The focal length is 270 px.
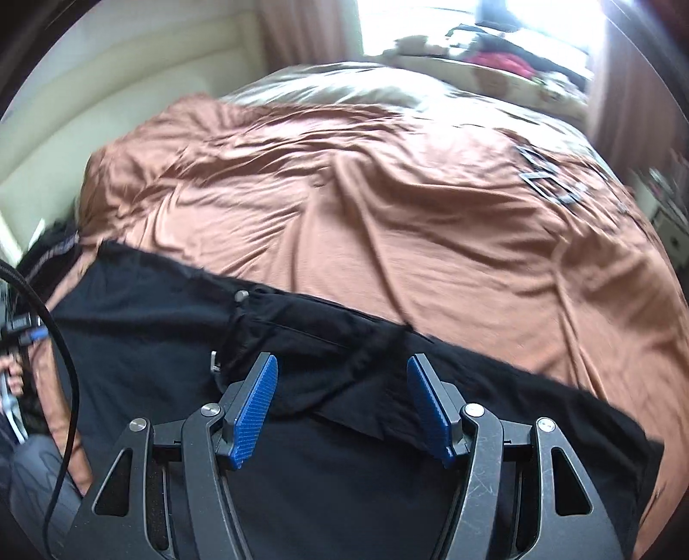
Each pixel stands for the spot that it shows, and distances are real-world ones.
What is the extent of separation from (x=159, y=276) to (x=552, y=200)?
0.622 meters

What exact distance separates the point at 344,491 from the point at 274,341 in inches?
5.13

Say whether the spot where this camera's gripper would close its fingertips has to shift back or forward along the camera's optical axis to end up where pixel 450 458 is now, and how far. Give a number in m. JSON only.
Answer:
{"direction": "back", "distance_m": 0.068}

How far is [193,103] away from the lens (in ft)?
2.230

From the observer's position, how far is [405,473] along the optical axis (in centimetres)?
15.5

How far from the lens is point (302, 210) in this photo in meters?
0.400

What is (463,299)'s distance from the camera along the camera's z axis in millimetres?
271

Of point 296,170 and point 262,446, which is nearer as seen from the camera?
point 262,446

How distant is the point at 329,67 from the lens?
2.951ft

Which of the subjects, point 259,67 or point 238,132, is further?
point 259,67

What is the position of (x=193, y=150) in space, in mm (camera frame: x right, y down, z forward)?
(-404, -400, 597)

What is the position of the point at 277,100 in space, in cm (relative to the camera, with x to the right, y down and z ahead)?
(-21.5, -67.9, 75.4)

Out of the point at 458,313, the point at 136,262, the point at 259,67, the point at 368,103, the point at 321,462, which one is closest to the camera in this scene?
the point at 321,462

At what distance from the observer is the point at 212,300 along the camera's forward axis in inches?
11.10

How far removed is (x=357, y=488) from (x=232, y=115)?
99.7 centimetres

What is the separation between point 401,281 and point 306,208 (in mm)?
201

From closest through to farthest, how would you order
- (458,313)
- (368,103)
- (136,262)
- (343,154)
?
1. (458,313)
2. (136,262)
3. (343,154)
4. (368,103)

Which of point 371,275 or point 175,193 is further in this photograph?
point 175,193

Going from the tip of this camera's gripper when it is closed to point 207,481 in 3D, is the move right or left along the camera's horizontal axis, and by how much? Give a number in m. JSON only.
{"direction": "left", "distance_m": 0.031}

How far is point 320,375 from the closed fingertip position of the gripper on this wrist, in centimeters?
8.2

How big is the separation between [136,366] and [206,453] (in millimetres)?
266

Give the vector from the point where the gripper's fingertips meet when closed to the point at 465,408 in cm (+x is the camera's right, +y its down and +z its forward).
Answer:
(3.9, -0.1, -5.5)

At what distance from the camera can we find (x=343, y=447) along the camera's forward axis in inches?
6.91

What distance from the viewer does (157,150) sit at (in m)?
0.548

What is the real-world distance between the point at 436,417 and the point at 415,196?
348 mm

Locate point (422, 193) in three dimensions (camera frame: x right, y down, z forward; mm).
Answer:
(119, -146, 362)

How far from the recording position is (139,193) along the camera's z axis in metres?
0.510
